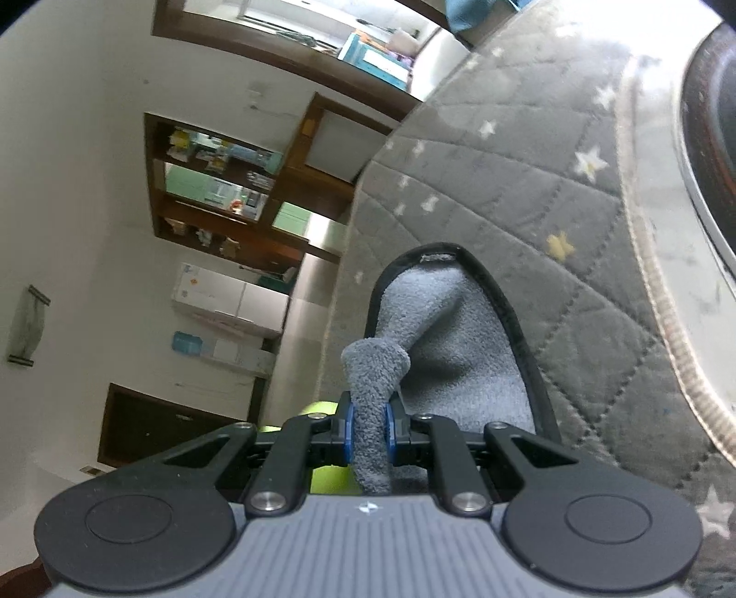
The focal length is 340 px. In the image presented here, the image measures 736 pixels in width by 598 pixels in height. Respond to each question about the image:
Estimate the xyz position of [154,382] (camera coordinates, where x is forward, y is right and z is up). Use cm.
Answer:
(355.8, -263.0, -78.8)

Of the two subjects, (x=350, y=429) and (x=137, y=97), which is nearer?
(x=350, y=429)

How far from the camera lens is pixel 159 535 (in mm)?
40

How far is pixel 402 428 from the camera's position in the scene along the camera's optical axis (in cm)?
9.6

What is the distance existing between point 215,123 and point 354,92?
1.18 meters

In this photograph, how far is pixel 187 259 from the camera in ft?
12.72

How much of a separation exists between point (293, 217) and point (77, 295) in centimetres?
290.0

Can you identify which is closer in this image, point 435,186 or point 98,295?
point 435,186

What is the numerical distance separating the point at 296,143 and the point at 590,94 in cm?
182.1

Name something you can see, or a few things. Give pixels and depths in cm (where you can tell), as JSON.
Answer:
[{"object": "green bottle", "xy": [321, 479]}, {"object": "grey fleece cloth", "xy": [437, 331], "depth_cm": 15.9}]

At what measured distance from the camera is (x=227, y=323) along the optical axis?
3.82 meters

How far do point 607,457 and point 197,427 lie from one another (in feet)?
14.71

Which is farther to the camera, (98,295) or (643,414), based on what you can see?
(98,295)

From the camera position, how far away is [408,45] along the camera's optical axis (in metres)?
2.77

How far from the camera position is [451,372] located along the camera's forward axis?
15.2 centimetres

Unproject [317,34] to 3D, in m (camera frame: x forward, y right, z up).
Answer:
(2.903, -0.591, 3.287)

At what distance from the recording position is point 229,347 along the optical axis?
3900 mm

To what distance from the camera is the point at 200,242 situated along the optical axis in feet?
12.73
